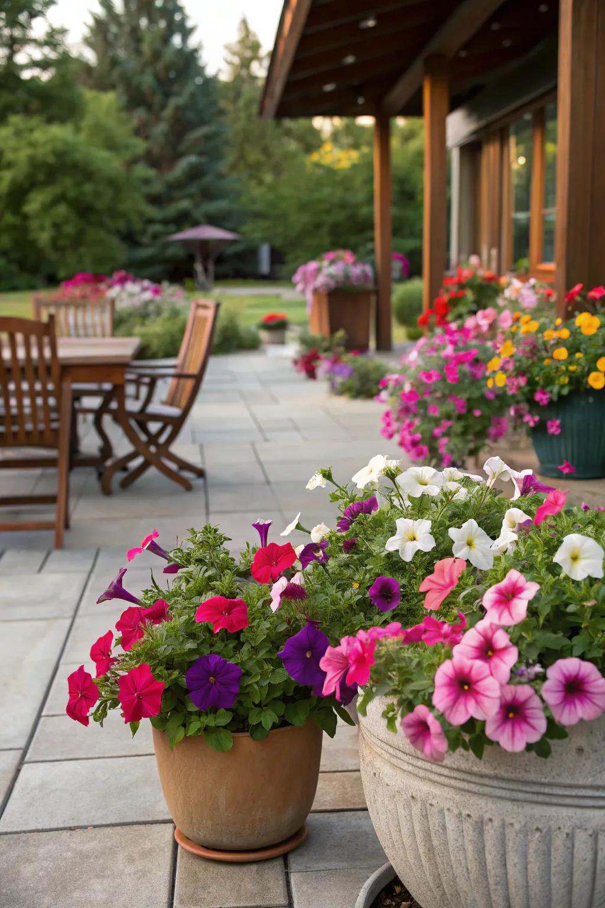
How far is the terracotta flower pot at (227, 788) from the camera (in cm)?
197.3
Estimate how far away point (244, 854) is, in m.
2.04
